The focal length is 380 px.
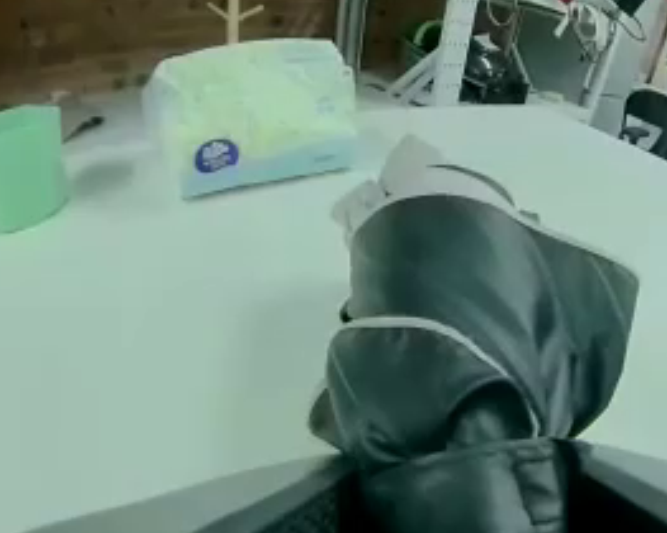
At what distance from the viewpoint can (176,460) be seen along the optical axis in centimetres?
12.2

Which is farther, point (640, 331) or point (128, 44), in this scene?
point (128, 44)

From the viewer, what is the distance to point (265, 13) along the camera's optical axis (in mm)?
1260

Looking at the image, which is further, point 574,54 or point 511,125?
point 574,54

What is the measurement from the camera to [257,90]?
9.35 inches

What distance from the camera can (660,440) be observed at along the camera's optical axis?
0.108 metres

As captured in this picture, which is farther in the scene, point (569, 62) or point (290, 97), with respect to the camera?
point (569, 62)

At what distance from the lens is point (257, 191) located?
0.863 feet

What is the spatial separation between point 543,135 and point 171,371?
0.483 metres

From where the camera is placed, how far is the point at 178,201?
0.829ft

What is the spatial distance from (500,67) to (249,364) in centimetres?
137.7

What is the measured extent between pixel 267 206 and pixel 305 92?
8.0cm

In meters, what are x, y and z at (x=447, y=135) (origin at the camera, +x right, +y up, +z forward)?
(0.116, 0.141, 0.384)

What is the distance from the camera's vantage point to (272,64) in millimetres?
242

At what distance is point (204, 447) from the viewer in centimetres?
12.6

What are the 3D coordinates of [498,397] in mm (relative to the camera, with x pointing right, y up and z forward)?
(31, -26, 69)

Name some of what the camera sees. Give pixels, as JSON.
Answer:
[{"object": "umbrella", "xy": [472, 331]}]

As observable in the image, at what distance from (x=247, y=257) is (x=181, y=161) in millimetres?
76
